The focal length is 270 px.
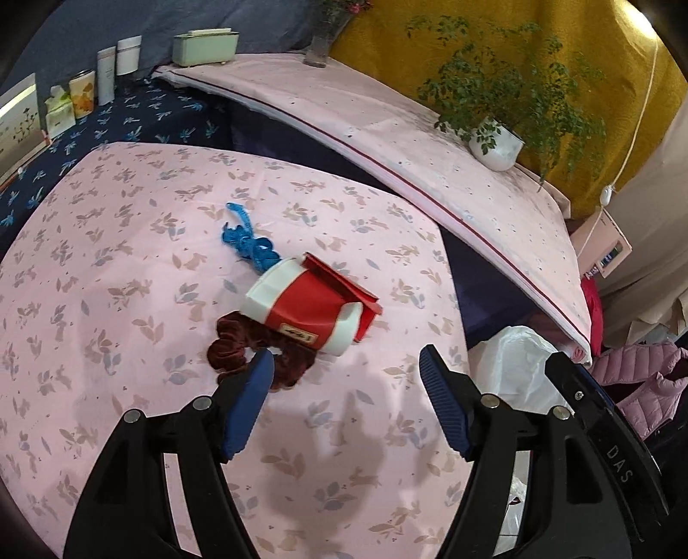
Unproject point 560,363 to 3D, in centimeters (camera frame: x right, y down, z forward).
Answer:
(13.5, 5.3, 11.9)

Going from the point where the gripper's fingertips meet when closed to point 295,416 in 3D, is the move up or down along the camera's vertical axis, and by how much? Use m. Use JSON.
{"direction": "down", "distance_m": 0.077}

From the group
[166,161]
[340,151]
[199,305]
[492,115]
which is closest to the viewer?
[199,305]

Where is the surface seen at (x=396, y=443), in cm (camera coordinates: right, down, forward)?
(4.6, 14.7, 20.1)

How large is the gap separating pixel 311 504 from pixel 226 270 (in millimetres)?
229

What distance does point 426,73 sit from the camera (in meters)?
0.752

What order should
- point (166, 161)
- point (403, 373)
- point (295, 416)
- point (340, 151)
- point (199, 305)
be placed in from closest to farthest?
point (295, 416), point (199, 305), point (403, 373), point (166, 161), point (340, 151)

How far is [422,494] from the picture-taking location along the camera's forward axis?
0.574 ft

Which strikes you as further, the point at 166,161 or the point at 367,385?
the point at 166,161

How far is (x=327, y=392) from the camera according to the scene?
0.212 m

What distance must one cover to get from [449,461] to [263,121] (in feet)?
2.569

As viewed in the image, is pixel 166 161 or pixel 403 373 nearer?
pixel 403 373

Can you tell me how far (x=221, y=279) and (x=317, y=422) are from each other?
16.0cm

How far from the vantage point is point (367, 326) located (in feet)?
0.847

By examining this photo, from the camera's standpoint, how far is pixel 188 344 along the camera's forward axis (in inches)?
7.61

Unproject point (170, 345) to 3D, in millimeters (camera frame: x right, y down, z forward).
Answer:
(-150, 57, 186)

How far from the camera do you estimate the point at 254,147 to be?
0.676 meters

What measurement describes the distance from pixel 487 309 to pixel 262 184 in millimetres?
670

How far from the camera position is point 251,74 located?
21.18 inches

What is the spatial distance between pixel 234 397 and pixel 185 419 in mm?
20

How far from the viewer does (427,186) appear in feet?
1.334

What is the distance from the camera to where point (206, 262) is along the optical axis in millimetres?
243

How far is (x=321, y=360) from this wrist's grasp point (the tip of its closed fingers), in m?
0.105

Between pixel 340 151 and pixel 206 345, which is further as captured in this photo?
pixel 340 151

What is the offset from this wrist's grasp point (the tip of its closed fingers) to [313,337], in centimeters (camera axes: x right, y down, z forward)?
(-2.3, 0.8, 6.1)

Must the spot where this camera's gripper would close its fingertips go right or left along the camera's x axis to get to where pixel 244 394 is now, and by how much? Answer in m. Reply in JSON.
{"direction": "left", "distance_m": 0.035}

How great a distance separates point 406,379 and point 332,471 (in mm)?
115
